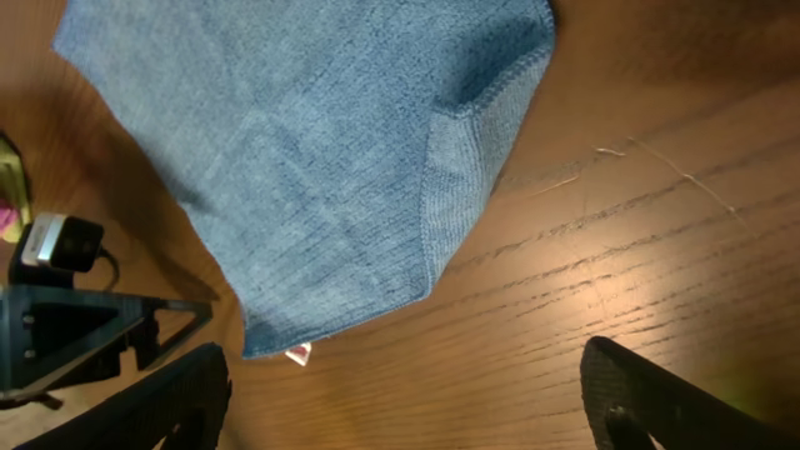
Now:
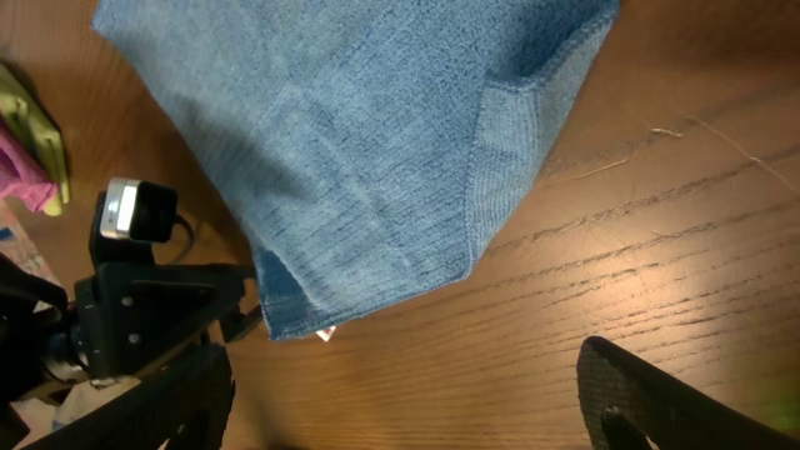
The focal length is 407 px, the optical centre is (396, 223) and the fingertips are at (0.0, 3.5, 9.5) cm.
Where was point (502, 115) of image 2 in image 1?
[445, 138]
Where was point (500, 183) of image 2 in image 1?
[450, 202]
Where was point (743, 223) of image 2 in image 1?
[682, 234]
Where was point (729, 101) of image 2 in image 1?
[662, 124]
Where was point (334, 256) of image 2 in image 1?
[303, 277]
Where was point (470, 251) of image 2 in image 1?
[428, 269]
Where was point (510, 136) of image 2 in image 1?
[454, 158]
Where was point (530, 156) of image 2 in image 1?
[475, 178]
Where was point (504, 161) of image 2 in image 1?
[452, 182]
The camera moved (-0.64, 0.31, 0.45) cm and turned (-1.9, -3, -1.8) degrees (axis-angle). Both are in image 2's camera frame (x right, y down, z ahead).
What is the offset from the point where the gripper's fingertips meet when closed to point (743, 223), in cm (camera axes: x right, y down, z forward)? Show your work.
In image 1: (682, 234)
Lens distortion: small
Corrected for the turn = (682, 234) rotated by (1.9, 3, 1.8) degrees = (715, 230)
Shift in x = 715 − 743 = -28 px
Pixels from centre = 715 − 396 = 319 px
Depth = (focal length × move right − pixels from centre × move ahead) ÷ shift = (407 × (-0.64) − 319 × 0.45) ÷ (-28) = (-260.48 − 143.55) ÷ (-28) = -404.03 ÷ (-28) = 14.4 cm
Right of the camera = (x − centre x) × depth ÷ focal length = (743 − 396) × 14.4 ÷ 407 = 12.3 cm
Down from the camera = (y − centre y) × depth ÷ focal length = (223 − 223) × 14.4 ÷ 407 = 0.0 cm
Offset = (right, down, depth) − fingertips = (12.3, 0.0, 14.4) − (0.0, 3.5, 9.5) = (12.3, -3.5, 4.9) cm
Between the fingers? no
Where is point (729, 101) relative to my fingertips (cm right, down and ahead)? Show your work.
In image 1: (662, 124)
Lens distortion: small
Corrected for the turn = (662, 124) rotated by (1.9, 3, 1.8) degrees = (699, 115)
Shift in x = 699 − 729 = -30 px
Pixels from centre = 699 − 396 = 303 px
Depth = (focal length × move right − pixels from centre × move ahead) ÷ shift = (407 × (-0.64) − 303 × 0.45) ÷ (-30) = (-260.48 − 136.35) ÷ (-30) = -396.83 ÷ (-30) = 13.2 cm
Right of the camera ≈ 11.0 cm
Down from the camera ≈ -4.0 cm
Offset = (right, down, depth) − fingertips = (11.0, -4.0, 13.2) − (0.0, 3.5, 9.5) = (11.0, -7.5, 3.7) cm
Between the fingers? no
